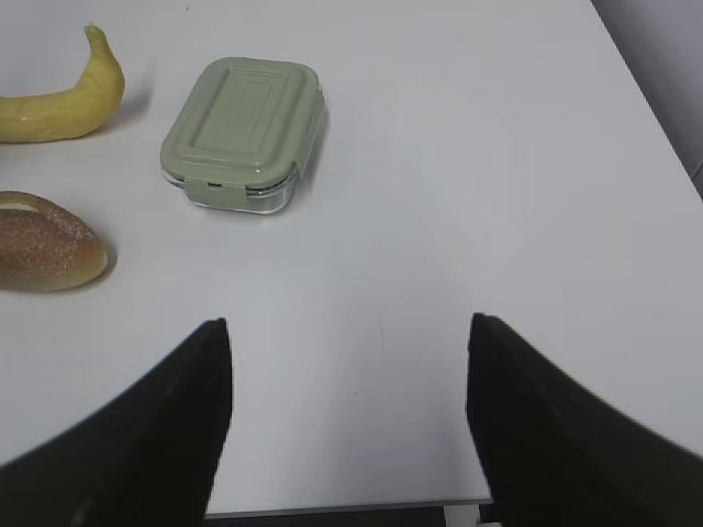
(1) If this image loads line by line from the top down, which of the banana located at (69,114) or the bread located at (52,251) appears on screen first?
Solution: The banana
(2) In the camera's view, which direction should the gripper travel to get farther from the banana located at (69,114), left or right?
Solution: Right
